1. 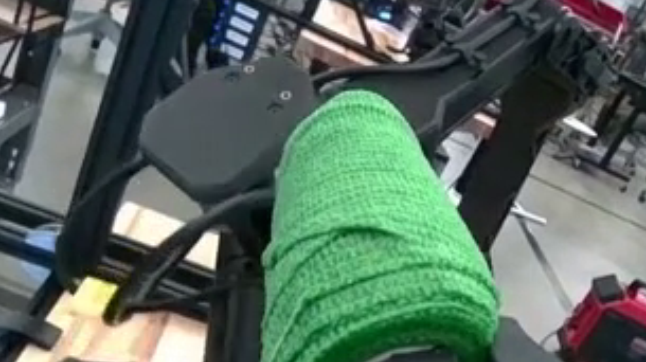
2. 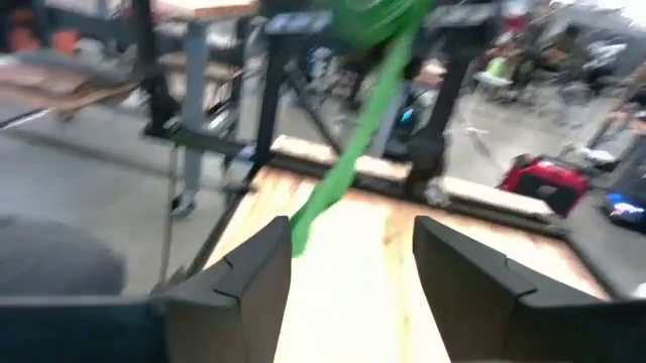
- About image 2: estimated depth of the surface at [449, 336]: 8 cm
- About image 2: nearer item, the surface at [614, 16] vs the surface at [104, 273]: the surface at [104, 273]
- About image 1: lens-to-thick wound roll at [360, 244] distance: 10 cm
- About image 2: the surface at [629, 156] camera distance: 301 cm
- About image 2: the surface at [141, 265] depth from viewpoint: 130 cm
